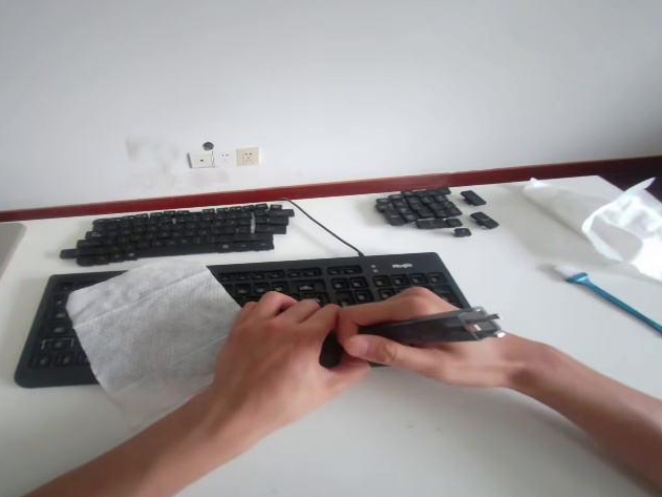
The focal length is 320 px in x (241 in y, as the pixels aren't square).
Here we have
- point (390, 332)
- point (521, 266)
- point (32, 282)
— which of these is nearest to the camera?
point (390, 332)

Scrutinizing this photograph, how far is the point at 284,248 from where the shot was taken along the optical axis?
38.3 centimetres

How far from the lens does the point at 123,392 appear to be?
0.232 m

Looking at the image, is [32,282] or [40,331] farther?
[32,282]

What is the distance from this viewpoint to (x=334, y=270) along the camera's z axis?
36.1 cm

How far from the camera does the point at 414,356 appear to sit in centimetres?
22.6

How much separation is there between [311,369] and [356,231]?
0.244 meters

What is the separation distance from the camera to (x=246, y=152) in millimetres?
1183

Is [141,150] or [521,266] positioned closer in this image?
[521,266]

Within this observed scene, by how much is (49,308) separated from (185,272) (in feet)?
0.474

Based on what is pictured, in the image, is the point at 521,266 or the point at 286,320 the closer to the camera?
the point at 286,320

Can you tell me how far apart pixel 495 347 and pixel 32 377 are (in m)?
0.366

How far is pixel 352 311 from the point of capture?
0.863 feet

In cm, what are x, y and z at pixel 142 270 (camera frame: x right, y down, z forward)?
(-19.9, 3.1, 31.1)

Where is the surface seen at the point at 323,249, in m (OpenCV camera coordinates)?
(-0.010, 0.001, 0.392)

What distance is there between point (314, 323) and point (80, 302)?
0.769ft

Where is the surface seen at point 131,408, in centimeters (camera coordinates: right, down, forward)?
(-15.9, 17.4, 22.7)

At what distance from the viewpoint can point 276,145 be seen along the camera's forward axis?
3.929 ft

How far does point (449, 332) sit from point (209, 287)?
218 mm

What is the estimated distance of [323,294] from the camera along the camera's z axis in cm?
33.9

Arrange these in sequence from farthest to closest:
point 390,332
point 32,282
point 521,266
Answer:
point 521,266
point 32,282
point 390,332

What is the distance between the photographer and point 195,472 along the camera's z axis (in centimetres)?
18.1

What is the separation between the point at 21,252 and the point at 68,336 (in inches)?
6.90
